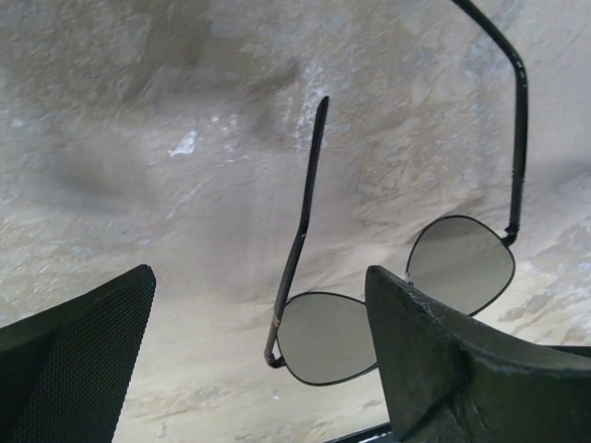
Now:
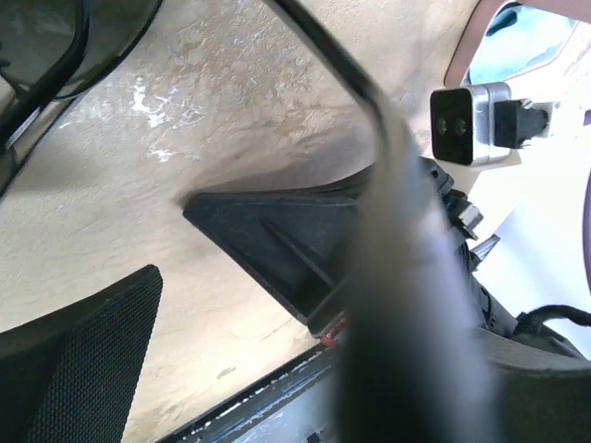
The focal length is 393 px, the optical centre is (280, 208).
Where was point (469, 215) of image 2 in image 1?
out of view
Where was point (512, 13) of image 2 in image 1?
out of view
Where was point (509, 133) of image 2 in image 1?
out of view
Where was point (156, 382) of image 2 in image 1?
[316, 397]
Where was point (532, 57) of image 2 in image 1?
out of view
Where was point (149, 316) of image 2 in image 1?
on the gripper
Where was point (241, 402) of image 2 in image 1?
[379, 436]
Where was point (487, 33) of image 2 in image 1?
out of view
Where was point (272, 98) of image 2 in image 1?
[459, 180]
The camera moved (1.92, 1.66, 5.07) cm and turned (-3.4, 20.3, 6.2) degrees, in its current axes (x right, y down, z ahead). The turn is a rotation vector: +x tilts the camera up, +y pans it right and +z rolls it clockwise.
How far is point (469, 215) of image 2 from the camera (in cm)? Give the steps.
Match in image 1: out of view, so can't triangulate
Depth ≈ 17.5 cm
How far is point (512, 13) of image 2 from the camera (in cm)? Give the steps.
Match in image 1: out of view, so can't triangulate
Depth ≈ 24.7 cm
